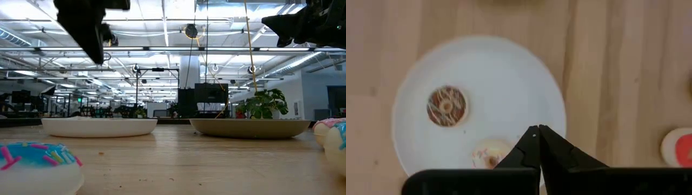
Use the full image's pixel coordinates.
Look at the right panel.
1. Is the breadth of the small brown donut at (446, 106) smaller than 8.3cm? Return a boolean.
True
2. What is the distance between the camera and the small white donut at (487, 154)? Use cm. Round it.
Approximately 21cm
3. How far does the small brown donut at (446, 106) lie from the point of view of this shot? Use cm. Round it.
Approximately 20cm
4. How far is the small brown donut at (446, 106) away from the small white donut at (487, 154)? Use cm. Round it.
Approximately 7cm
